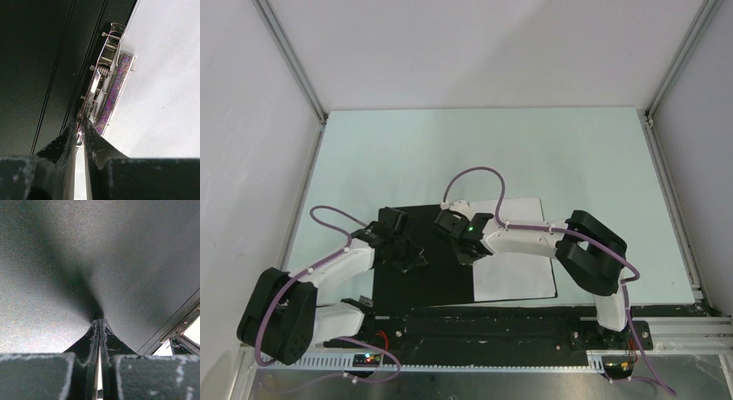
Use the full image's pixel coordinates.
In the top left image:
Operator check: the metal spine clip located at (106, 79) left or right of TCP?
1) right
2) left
1)
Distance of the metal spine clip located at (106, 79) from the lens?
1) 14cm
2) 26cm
1)
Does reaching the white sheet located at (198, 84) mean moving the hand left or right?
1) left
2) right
2)
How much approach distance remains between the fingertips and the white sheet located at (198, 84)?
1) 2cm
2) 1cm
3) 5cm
1)
